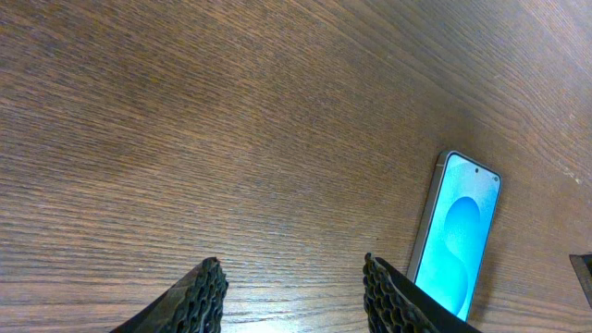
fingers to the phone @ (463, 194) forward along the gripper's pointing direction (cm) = 11.0
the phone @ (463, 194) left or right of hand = right
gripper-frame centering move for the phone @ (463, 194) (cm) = 11.8 right; 3.8 down
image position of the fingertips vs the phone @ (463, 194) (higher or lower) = lower
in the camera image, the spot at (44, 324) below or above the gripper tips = below
